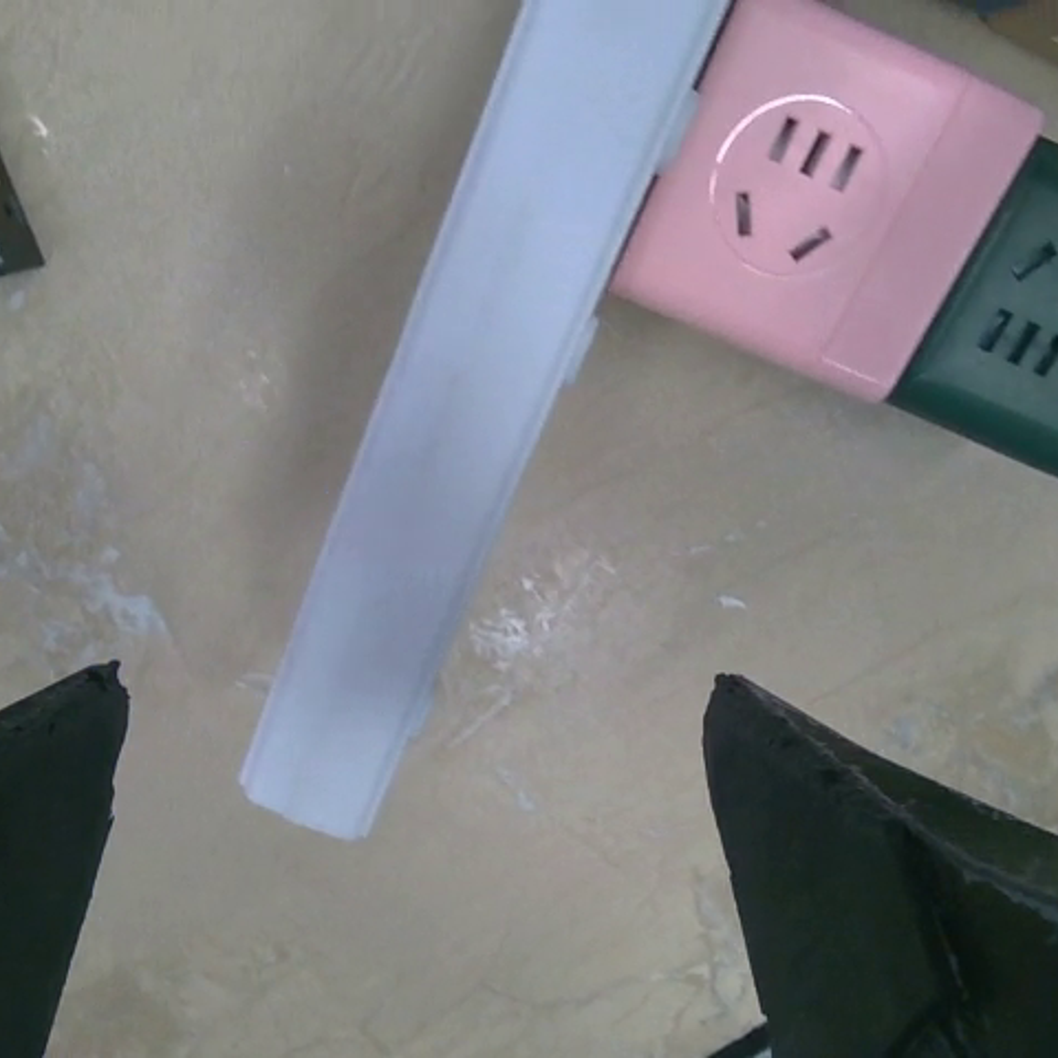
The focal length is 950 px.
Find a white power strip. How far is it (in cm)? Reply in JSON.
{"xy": [605, 56], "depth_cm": 15.0}
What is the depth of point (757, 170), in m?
0.171
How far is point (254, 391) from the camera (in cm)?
24.9
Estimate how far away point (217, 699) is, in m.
0.282
